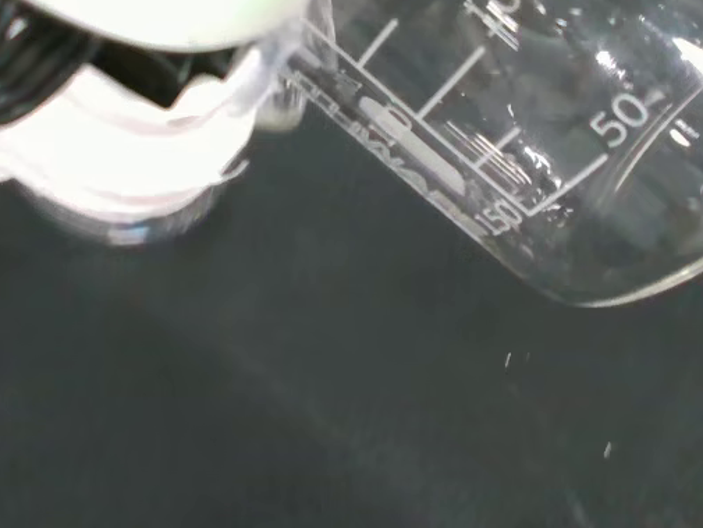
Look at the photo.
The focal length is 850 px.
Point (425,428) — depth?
It's 9.9 in away.

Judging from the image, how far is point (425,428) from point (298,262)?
I get 2.4 in.

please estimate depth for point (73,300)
Somewhere near 9.1 in.

